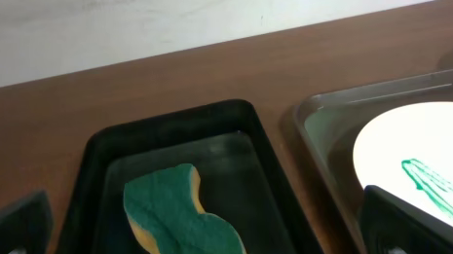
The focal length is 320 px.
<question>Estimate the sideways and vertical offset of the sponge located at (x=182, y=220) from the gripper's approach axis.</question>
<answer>Left by 1.9 cm, down by 12.6 cm.</answer>
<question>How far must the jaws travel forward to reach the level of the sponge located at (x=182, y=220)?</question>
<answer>10.8 cm.</answer>
